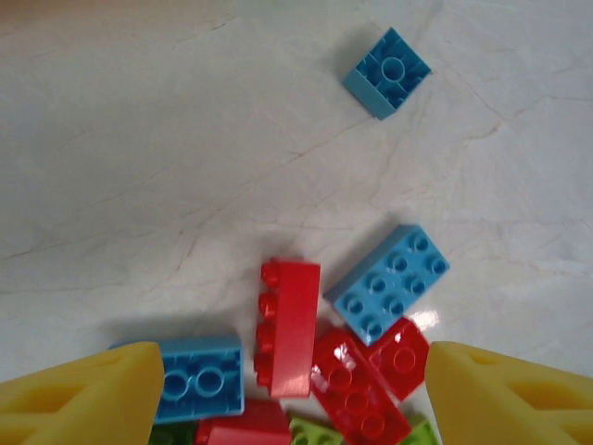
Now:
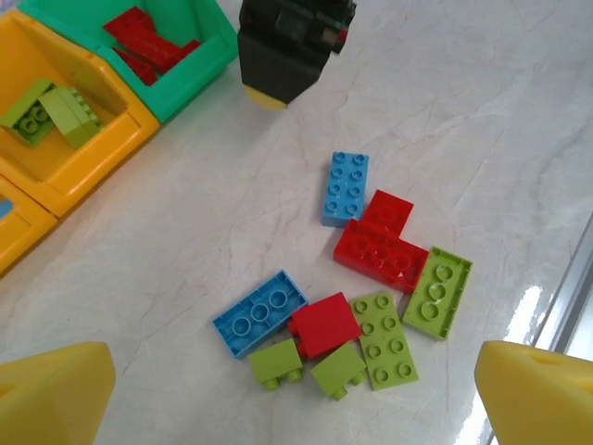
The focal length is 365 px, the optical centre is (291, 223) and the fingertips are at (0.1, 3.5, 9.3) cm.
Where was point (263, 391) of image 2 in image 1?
out of view
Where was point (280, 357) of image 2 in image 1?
out of view
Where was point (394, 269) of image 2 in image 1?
[358, 428]
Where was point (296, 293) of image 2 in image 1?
[236, 392]
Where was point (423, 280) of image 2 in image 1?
out of view
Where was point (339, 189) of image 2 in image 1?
[381, 288]
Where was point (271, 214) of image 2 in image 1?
[282, 230]
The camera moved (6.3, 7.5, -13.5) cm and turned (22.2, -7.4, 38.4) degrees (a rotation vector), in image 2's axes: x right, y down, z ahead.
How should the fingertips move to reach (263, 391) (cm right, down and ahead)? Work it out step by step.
Match in image 1: out of view, so can't triangulate
Estimated depth ≈ 25.6 cm
Right of the camera = (x - centre x) × depth / focal length = (263 - 291) × 25.6 / 365 = -2.0 cm
Down from the camera = (y - centre y) × depth / focal length = (391 - 223) × 25.6 / 365 = 11.8 cm
From the fingertips = (right, down, depth) - fingertips = (-2.0, 11.8, 25.6) - (0.1, 3.5, 9.3) = (-2.1, 8.3, 16.3) cm
Would closing now pinch that exact spot? no
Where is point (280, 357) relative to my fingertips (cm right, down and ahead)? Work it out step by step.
Match in image 1: out of view, so can't triangulate
Estimated depth ≈ 23.5 cm
Right of the camera = (x - centre x) × depth / focal length = (280 - 291) × 23.5 / 365 = -0.7 cm
Down from the camera = (y - centre y) × depth / focal length = (357 - 223) × 23.5 / 365 = 8.6 cm
From the fingertips = (right, down, depth) - fingertips = (-0.7, 8.6, 23.5) - (0.1, 3.5, 9.3) = (-0.8, 5.1, 14.2) cm
Would closing now pinch that exact spot? no
